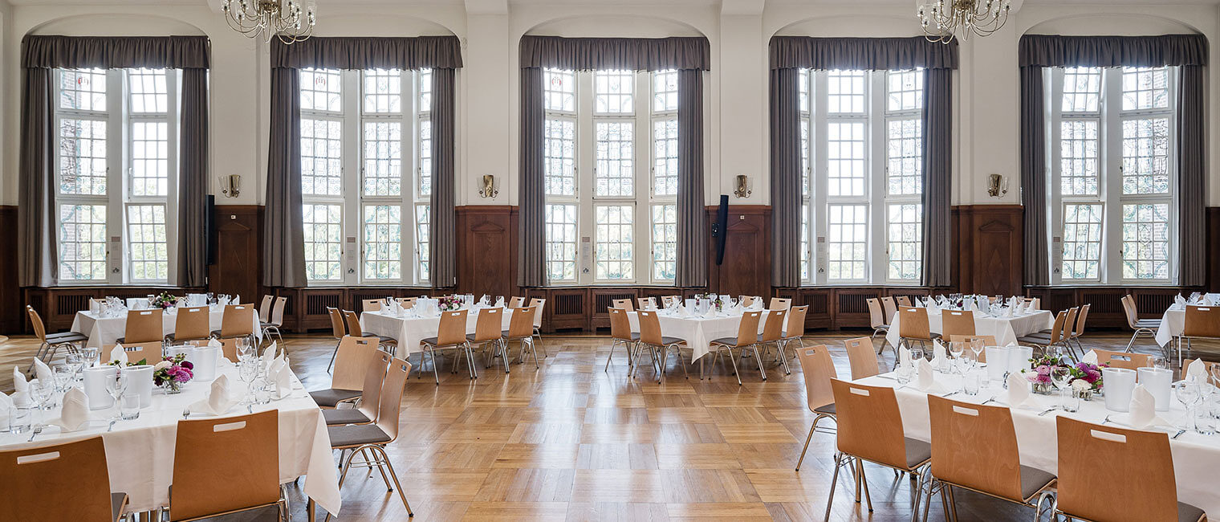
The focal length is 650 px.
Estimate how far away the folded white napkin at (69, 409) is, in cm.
268.6
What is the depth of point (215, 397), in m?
2.996
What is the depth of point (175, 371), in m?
3.365
